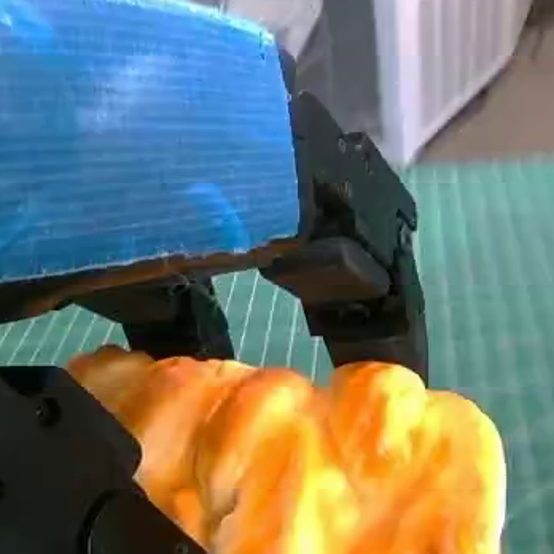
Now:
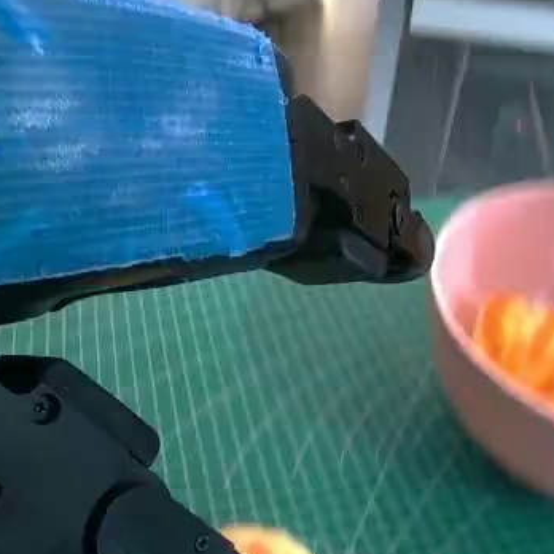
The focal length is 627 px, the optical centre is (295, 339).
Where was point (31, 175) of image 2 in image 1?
on the gripper
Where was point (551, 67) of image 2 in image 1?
out of view
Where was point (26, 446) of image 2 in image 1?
on the gripper
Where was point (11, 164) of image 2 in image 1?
on the gripper
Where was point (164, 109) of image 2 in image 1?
moved
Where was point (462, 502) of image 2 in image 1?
out of view
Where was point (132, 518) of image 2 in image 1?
on the gripper
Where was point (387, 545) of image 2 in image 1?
out of view
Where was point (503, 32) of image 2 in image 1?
out of view
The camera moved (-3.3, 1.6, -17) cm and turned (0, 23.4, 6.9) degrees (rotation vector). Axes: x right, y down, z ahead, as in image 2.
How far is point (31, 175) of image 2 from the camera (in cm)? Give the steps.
In image 1: it moves with the camera, so can't triangulate
Depth by eye ~ 5.8 cm
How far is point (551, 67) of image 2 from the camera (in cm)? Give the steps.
In image 1: out of view, so can't triangulate
Depth by eye ~ 118.3 cm
